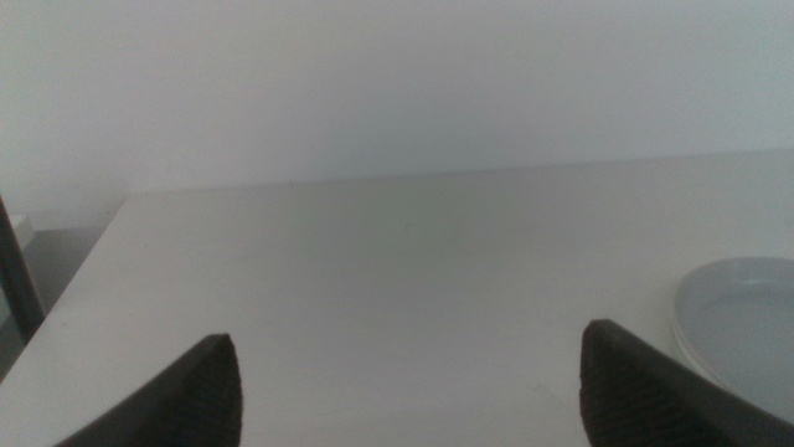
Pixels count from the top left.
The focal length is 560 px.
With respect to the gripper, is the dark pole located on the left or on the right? left
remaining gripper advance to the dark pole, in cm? 27.4
